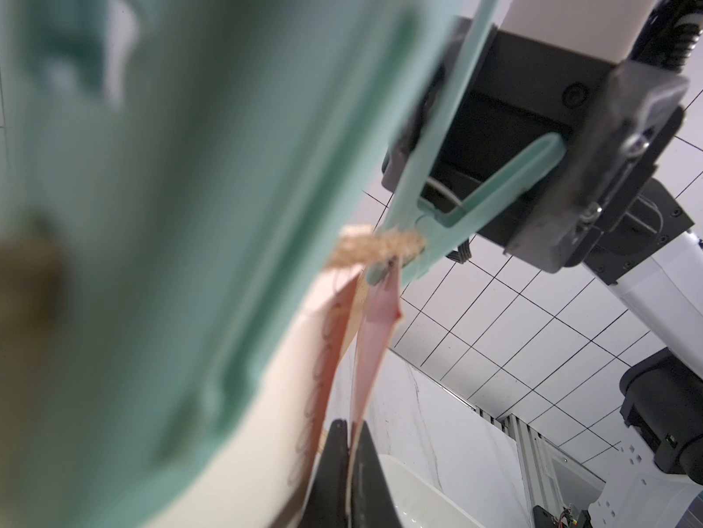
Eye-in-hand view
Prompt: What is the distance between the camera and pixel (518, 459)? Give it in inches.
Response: 24.6 inches.

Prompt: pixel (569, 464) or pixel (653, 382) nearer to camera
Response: Pixel (653, 382).

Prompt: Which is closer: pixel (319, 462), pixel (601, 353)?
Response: Pixel (319, 462).

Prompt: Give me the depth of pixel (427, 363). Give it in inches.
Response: 29.7 inches.

